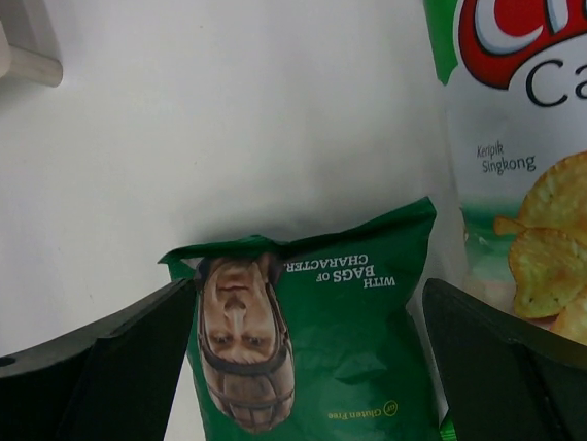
- farther from viewpoint the point at (276, 64) vs the point at (289, 400): the point at (276, 64)
- farther from viewpoint the point at (74, 87) vs the point at (384, 198): the point at (74, 87)
- farther from viewpoint the point at (26, 331) vs the point at (576, 132): the point at (26, 331)
- the point at (344, 174) z distance from camera: 0.267 m
